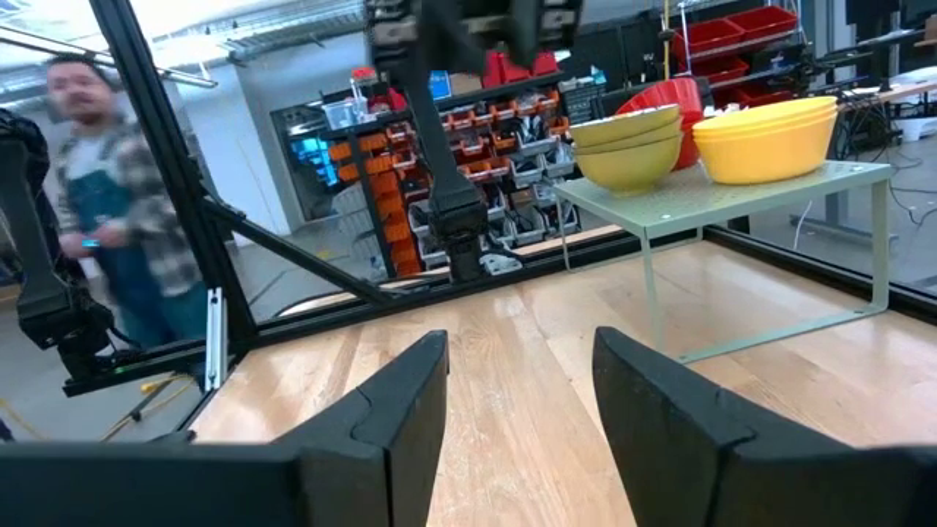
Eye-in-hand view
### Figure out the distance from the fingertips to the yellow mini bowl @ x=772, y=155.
0.399m

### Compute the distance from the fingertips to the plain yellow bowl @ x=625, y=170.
0.422m

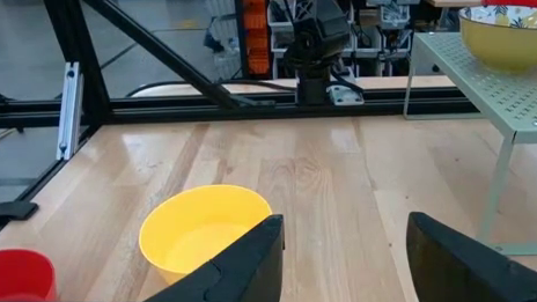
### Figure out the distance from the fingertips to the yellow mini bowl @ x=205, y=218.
0.311m

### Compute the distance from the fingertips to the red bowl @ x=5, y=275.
0.353m

